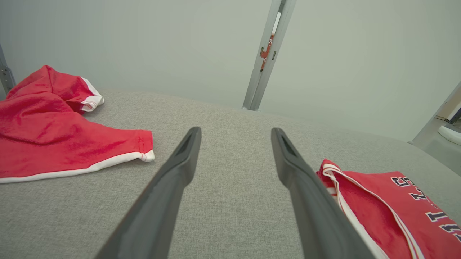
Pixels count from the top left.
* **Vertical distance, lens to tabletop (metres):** 0.200
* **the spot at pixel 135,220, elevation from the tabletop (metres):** 0.138
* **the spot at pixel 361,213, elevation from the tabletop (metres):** 0.025
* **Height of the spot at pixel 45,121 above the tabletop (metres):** 0.021
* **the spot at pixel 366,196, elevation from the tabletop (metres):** 0.034
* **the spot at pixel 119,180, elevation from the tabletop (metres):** 0.000
